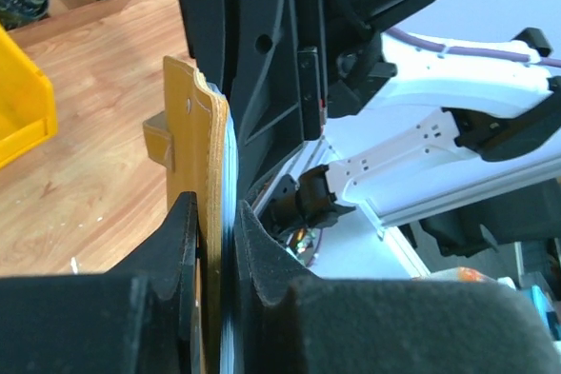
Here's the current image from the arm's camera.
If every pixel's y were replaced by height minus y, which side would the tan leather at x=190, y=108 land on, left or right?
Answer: left
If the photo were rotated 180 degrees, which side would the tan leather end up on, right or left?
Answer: right
